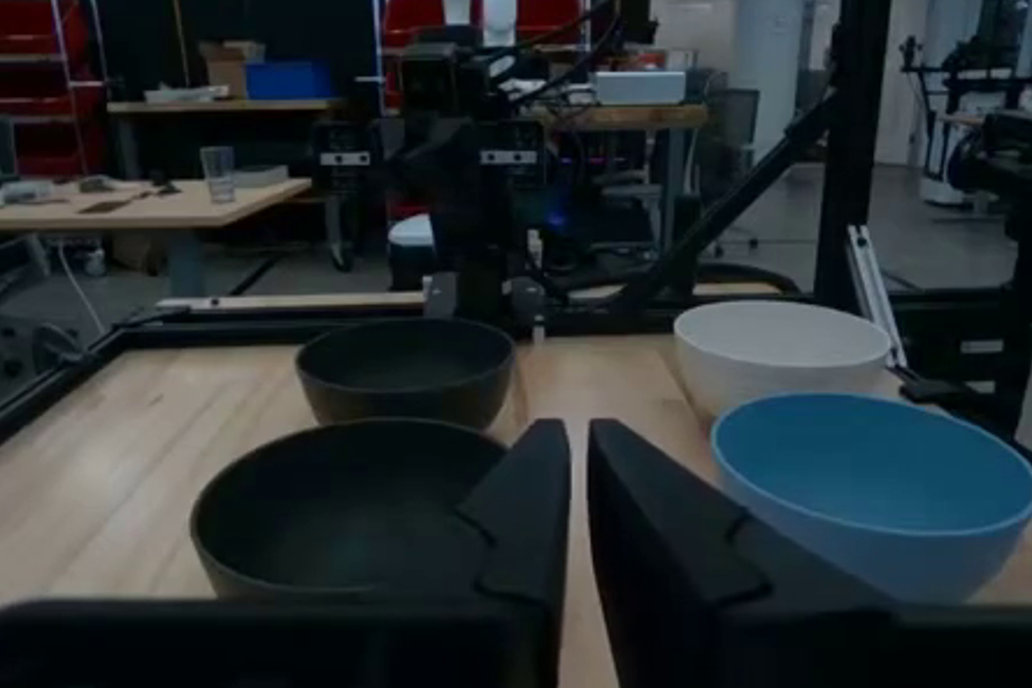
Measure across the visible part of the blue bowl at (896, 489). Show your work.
True size ~ 14.9 cm
Edge pixels: (741, 406), (1010, 554)
Apparent size = sqrt((1010 - 741)**2 + (554 - 406)**2) = 307 px
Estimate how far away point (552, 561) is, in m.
0.066
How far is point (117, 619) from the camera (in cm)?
3.5
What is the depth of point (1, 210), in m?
2.092
